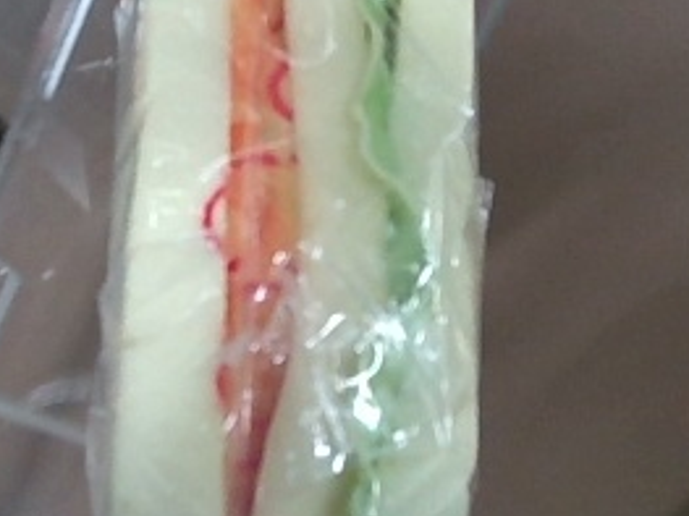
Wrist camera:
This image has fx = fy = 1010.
viewer distance to the spot at pixel <302, 37> (centimetres): 12.9
extra camera distance the spot at pixel <98, 32> compared to the sandwich at <176, 313> (centimetres): 21.4
